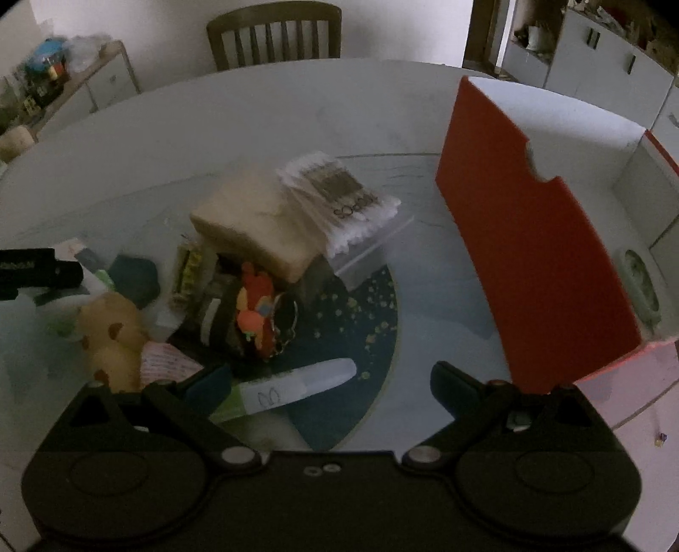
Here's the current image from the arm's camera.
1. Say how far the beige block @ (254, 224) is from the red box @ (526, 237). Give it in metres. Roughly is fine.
0.18 m
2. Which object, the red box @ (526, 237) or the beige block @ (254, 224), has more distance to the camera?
the beige block
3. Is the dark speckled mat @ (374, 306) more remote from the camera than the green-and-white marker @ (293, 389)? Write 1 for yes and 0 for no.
1
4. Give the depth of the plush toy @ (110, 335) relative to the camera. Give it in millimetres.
153 mm
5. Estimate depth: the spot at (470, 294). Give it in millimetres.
218 mm
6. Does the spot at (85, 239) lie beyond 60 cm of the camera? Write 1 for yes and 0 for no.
0
